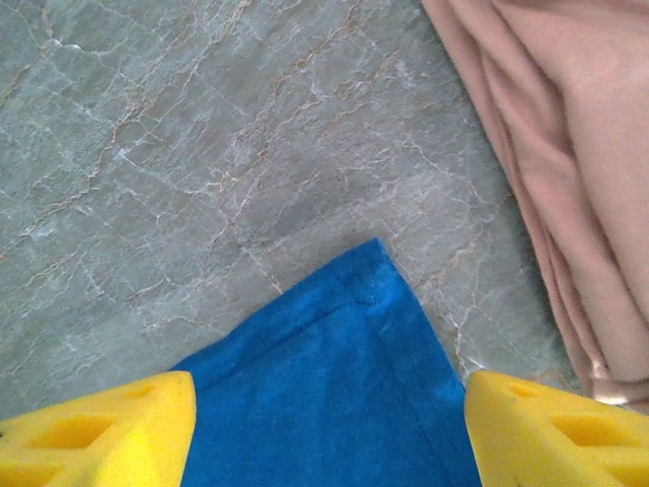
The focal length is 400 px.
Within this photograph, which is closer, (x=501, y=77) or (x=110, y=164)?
(x=501, y=77)

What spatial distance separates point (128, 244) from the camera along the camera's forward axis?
0.148m

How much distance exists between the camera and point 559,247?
0.403ft

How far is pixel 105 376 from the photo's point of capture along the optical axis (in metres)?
0.146

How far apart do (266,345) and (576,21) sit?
142mm

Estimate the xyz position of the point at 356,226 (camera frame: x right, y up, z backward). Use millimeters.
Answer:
(10, 5, -142)

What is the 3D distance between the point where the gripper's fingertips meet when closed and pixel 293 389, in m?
0.050

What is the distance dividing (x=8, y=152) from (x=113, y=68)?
52mm

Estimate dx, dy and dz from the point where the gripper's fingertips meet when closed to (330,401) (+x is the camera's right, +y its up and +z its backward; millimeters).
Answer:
(0, -21, -44)

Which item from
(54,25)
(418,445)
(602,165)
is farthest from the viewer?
(54,25)

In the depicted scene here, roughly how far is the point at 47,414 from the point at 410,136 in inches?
5.02

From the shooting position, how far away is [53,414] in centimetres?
7.0

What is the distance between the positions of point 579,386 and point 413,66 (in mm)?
127

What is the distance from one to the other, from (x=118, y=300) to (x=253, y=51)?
0.106 meters

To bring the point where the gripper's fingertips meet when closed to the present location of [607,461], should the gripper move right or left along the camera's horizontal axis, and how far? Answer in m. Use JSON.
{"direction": "right", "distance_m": 0.040}

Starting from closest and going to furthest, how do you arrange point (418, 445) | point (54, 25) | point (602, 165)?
point (602, 165) → point (418, 445) → point (54, 25)

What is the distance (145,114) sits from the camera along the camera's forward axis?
0.150m

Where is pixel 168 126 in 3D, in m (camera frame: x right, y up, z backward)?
(-0.060, 0.043, -0.149)

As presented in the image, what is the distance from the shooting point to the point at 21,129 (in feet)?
0.501

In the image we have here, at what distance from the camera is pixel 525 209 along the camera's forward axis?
132 mm

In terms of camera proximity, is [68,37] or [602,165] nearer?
[602,165]

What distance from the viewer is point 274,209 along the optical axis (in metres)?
0.145

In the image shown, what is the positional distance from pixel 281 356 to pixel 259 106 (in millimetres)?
91

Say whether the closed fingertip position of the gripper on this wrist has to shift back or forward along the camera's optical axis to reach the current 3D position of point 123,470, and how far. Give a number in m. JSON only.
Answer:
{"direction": "back", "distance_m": 0.030}

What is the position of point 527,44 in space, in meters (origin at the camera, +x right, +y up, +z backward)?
(0.060, 0.059, -0.118)

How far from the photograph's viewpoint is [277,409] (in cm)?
13.9

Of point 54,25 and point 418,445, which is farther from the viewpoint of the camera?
point 54,25
